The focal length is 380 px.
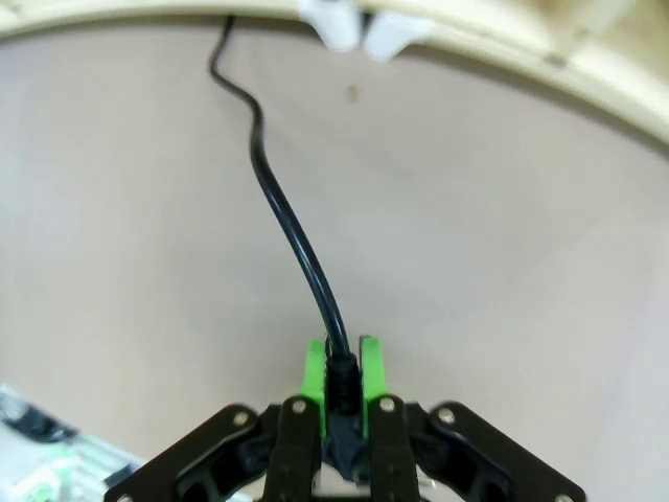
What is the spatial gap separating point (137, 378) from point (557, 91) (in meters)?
0.47

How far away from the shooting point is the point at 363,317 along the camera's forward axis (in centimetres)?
28.5

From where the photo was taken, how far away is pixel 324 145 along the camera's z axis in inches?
11.58

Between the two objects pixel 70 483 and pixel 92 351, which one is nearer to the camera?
pixel 92 351

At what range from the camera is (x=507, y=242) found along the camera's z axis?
28.9cm

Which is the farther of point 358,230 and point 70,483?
point 70,483

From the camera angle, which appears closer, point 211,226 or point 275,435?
point 275,435

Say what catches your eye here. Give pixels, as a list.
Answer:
- cable (287, 225)

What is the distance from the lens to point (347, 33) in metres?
0.28

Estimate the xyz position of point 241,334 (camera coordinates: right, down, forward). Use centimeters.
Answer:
(-7.3, 5.8, 28.5)

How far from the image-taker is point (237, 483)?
0.313 feet

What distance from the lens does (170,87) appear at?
0.30 metres

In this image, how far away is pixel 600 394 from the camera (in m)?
0.28

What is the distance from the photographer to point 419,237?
0.949 feet

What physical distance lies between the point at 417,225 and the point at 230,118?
179 millimetres

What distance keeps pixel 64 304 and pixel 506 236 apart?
398 millimetres

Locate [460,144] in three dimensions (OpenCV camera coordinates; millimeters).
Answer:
(105, -95, 294)

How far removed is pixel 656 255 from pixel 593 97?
6.93 inches
